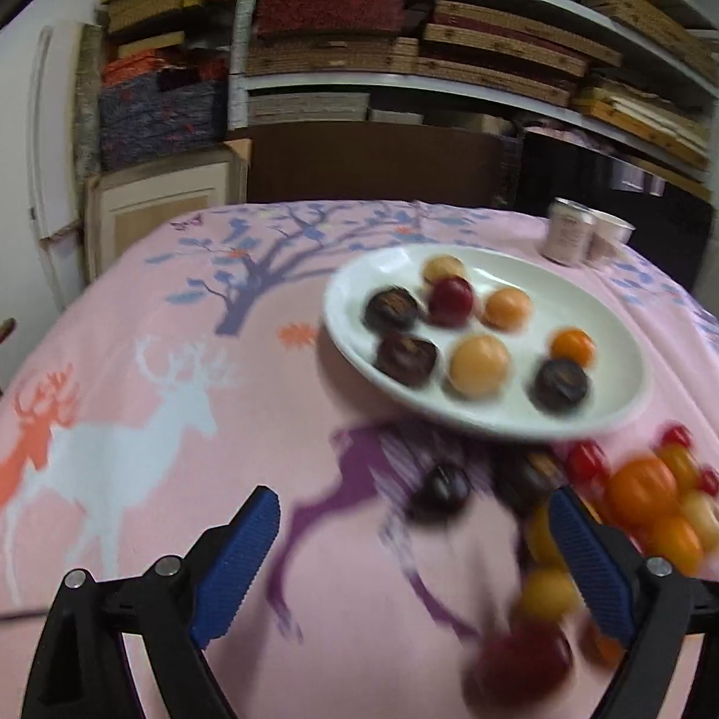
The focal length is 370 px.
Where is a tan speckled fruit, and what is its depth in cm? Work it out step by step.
Pixel: (479, 364)
Edges: (479, 335), (479, 398)
Size in pixels = 398 − 335 = 63 px
True size ≈ 3.8 cm
Distance from the camera = focal length × true size ÷ size in pixels = 370 × 3.8 ÷ 63 = 22.3 cm
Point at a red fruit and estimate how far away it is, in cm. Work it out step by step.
Pixel: (453, 295)
Edges: (451, 277), (451, 327)
Size in pixels = 327 − 277 = 50 px
True size ≈ 3.9 cm
Distance from the camera = focal length × true size ÷ size in pixels = 370 × 3.9 ÷ 50 = 28.9 cm
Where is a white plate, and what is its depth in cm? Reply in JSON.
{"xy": [619, 375], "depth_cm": 25.6}
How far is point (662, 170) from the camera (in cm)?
97.9
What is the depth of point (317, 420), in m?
0.213
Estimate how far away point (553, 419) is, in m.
0.224
